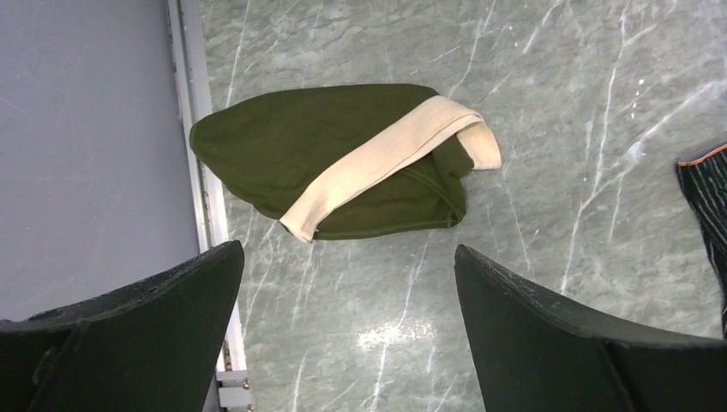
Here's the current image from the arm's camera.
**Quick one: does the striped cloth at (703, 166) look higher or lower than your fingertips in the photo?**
higher

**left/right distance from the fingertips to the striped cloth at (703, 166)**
right by 11.4 in

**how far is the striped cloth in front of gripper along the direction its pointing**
5.6 in

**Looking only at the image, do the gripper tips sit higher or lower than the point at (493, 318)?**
higher

